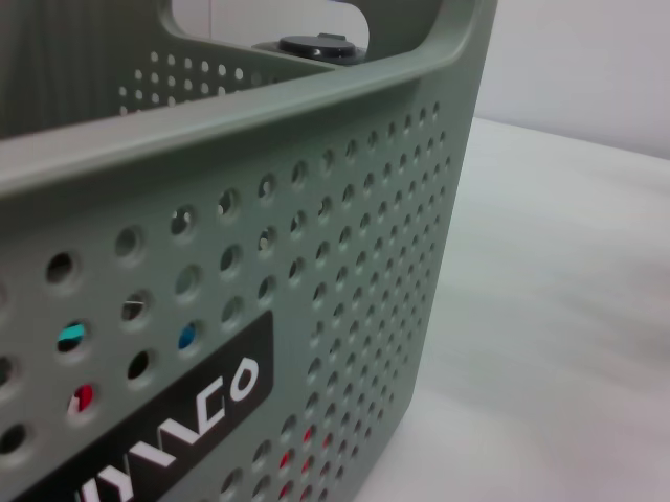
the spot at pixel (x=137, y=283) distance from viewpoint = 91 millimetres
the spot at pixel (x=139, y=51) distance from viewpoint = 322 millimetres
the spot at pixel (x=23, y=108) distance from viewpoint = 327 millimetres
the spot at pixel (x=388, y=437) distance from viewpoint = 242 millimetres
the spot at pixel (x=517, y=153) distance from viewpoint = 629 millimetres
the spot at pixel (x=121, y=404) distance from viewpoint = 96 millimetres
